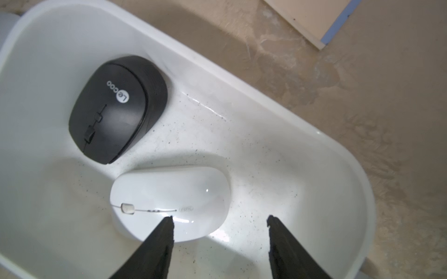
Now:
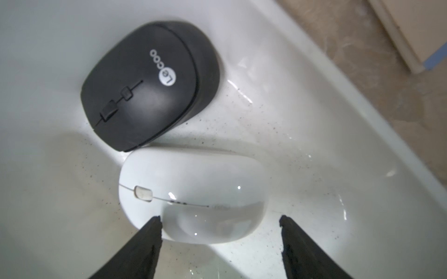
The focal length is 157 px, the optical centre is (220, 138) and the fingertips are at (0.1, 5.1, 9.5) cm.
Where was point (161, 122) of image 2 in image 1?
[128, 132]
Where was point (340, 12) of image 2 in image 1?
[252, 18]
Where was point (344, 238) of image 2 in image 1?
[301, 195]
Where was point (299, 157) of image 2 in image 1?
[248, 135]
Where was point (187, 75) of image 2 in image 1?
[137, 92]
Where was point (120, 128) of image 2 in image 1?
[101, 145]
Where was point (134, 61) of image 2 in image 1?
[98, 92]
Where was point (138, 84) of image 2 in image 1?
[104, 108]
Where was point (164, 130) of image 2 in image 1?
[131, 137]
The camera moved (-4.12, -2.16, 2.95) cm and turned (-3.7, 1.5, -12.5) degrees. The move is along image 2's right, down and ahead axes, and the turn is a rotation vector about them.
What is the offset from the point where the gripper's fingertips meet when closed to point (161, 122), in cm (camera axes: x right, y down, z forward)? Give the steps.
In image 1: (128, 132)
Lens distortion: small
Without the rotation = (128, 132) rotated by (3.7, -1.5, 12.5) degrees = (126, 101)
Parallax in x = 126 - 161 = -35 px
Pixels from centre = 126 - 220 = -94 px
Depth = (focal length * move right - pixels from centre * move ahead) / parallax = (157 * (-4.12) - (-94) * 2.95) / (-35) = (-646.84 - (-277.3)) / (-35) = -369.54 / (-35) = 10.6 cm
Right of the camera = (x - centre x) * depth / focal length = (161 - 220) * 10.6 / 157 = -4.0 cm
Down from the camera = (y - centre y) * depth / focal length = (122 - 138) * 10.6 / 157 = -1.1 cm
From the fingertips = (right, down, depth) - fingertips = (-4.0, -1.1, 10.6) - (0.1, 5.1, 9.5) = (-4.1, -6.2, 1.1) cm
Would closing now pinch that exact spot? no
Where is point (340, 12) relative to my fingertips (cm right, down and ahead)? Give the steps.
In image 1: (252, 18)
Lens distortion: small
Without the rotation = (252, 18) rotated by (3.7, -1.5, 12.5) degrees = (277, 12)
Parallax in x = 277 - 340 = -63 px
Pixels from centre = 277 - 220 = 57 px
Depth = (focal length * move right - pixels from centre * move ahead) / parallax = (157 * (-4.12) - 57 * 2.95) / (-63) = (-646.84 - 168.15) / (-63) = -814.99 / (-63) = 12.9 cm
Right of the camera: about 9.9 cm
Down from the camera: about -9.6 cm
From the fingertips = (right, down, depth) - fingertips = (9.9, -9.6, 12.9) - (0.1, 5.1, 9.5) = (9.8, -14.7, 3.4) cm
Would closing now pinch that exact spot? no
